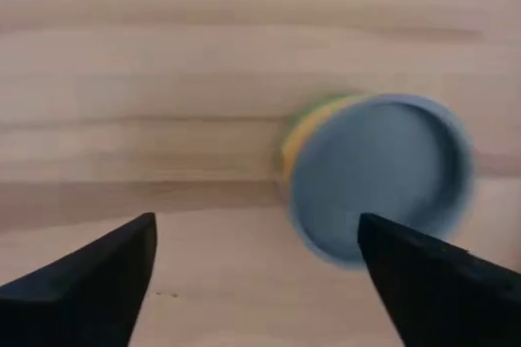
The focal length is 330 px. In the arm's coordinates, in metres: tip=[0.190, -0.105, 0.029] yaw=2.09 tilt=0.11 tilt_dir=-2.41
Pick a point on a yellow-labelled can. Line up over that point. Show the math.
Yellow-labelled can: pixel (376, 175)
Spot straight below the gripper: (256, 188)
Gap right in the image ≈ 0.050 m
Gap up in the image ≈ 0.009 m
Image right, in the arm's axes = (cos(yaw), sin(yaw)) = (cos(2.09), sin(2.09)) = (-0.496, 0.868)
Image up, in the arm's axes = (-sin(yaw), cos(yaw)) = (-0.868, -0.496)
Move = gap right · image right + gap up · image up = 0.050 · (-0.496, 0.868) + 0.009 · (-0.868, -0.496) = (-0.033, 0.039) m
Target = tip + move = (0.190, -0.105) + (-0.033, 0.039) = (0.157, -0.066) m
Distance to move = √((-0.033)² + 0.039²) = 0.051 m
Already lined up (within 0.02 m)? 0.051 ≥ 0.02, so no
